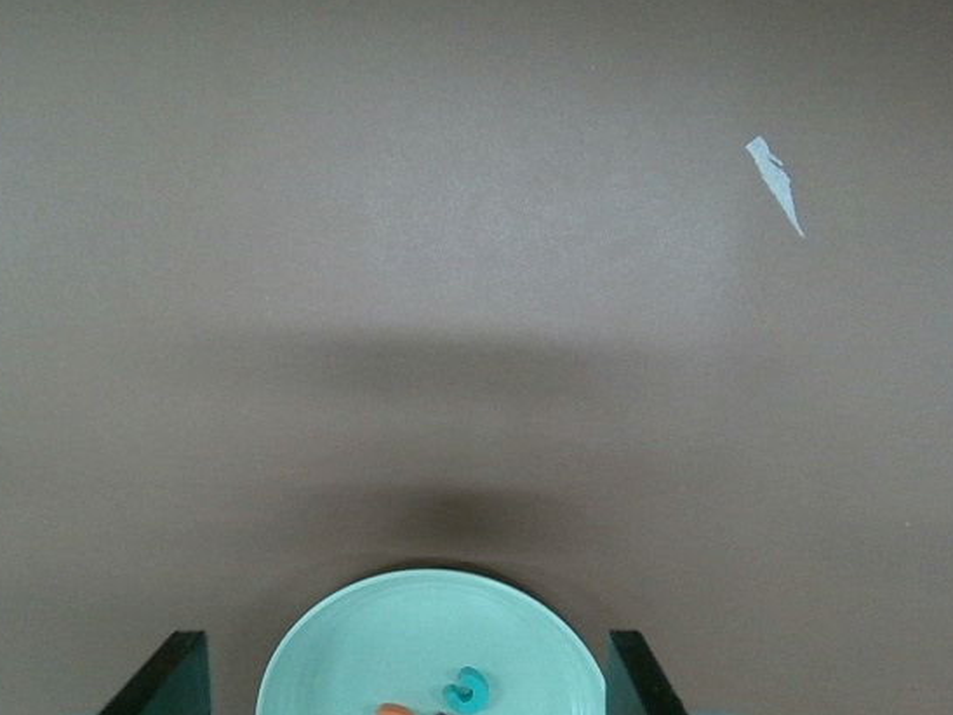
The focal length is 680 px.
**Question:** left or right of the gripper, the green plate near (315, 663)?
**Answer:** left

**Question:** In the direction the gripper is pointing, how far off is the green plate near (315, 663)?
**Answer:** around 20.2 cm

